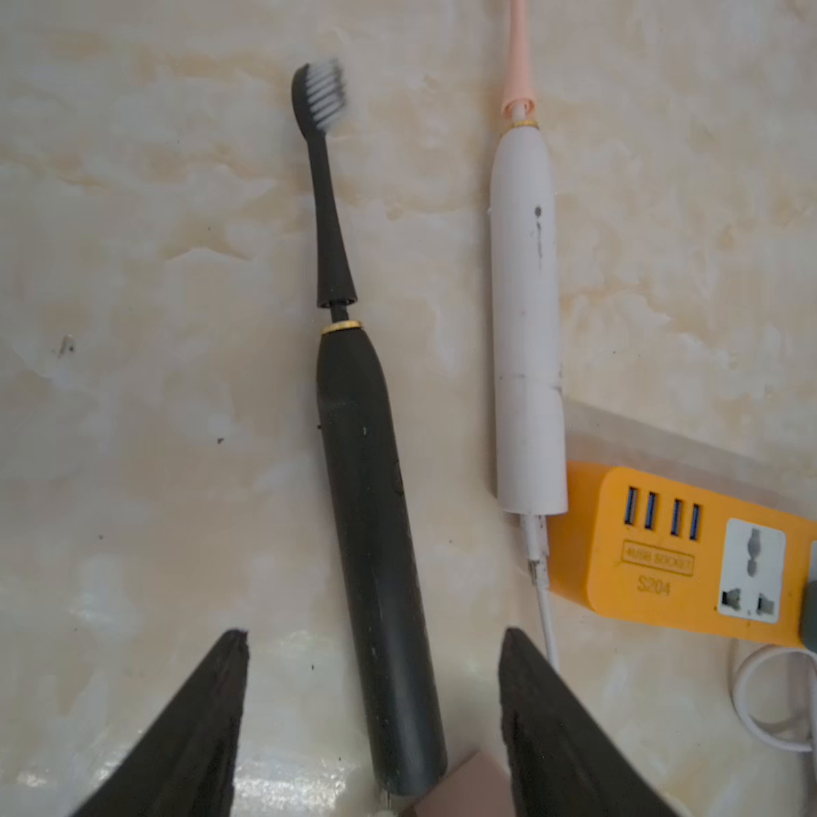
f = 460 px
Wrist camera up/down from the gripper axis toward the black electric toothbrush at <407, 744>:
down
distance, fingertips to the orange power strip at <670, 554>:
12.6cm
the black electric toothbrush at <407, 744> sideways distance from gripper:
0.9cm to the right
the black electric toothbrush at <407, 744> offset from the fingertips along pointing direction:
1.7cm
